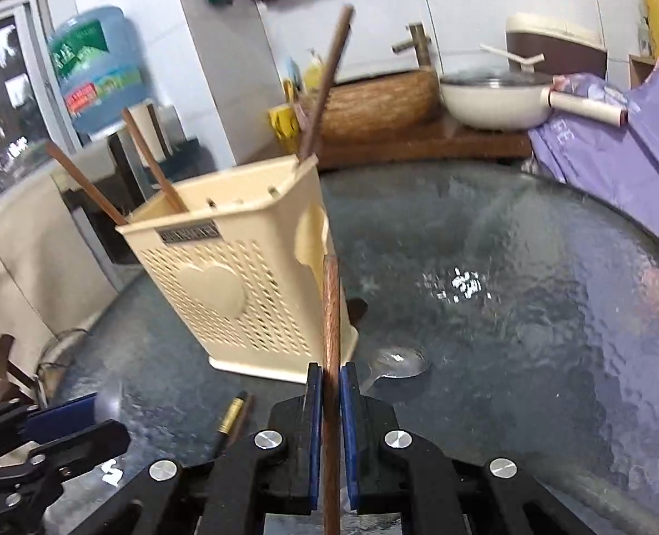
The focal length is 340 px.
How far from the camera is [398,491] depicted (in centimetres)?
6.2

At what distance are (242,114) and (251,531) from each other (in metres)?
1.106

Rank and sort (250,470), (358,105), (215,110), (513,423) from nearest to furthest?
(250,470), (513,423), (358,105), (215,110)

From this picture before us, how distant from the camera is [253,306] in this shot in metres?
0.224

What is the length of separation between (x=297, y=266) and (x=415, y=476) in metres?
0.144

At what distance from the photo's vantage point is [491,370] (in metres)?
0.225

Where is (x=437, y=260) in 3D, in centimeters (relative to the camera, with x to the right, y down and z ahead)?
(11.5, -0.9, 35.1)

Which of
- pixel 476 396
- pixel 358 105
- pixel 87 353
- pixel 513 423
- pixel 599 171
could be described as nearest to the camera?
pixel 513 423

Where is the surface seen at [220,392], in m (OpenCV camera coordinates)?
(-0.096, 0.108, 0.273)

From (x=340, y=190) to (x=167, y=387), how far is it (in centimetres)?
41.5

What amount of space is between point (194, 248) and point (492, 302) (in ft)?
0.805

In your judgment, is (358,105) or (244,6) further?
(244,6)

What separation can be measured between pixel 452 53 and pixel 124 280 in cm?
136.3

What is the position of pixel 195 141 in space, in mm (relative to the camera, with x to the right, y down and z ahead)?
(-388, -371, 893)

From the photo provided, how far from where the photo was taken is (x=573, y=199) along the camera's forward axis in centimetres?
37.9

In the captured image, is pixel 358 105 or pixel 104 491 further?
pixel 358 105

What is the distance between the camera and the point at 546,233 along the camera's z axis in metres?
0.335

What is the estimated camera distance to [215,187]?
0.829 ft

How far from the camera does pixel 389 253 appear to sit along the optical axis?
15.10 inches

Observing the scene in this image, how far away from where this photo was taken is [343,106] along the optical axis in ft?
2.421

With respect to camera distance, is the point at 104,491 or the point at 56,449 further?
the point at 104,491

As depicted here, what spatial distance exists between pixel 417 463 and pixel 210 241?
0.165 meters

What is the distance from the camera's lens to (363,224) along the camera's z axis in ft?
1.494
